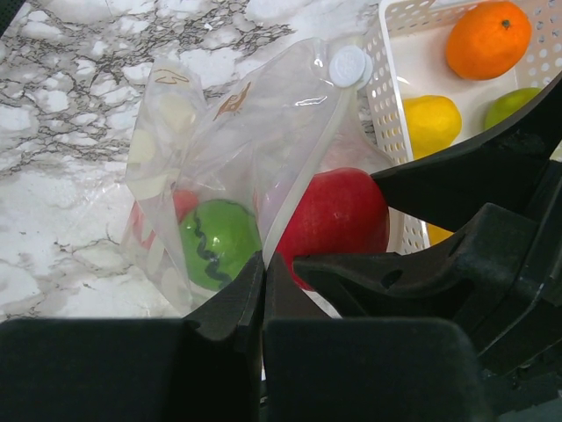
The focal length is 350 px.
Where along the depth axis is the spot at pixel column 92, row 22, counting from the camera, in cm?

About 34.3 cm

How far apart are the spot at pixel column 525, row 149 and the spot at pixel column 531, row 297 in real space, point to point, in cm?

About 9.2 cm

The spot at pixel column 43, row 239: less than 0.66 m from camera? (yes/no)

Yes

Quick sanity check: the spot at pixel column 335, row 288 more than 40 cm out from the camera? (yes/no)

No

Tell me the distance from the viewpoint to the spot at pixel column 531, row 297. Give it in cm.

About 7.1 cm

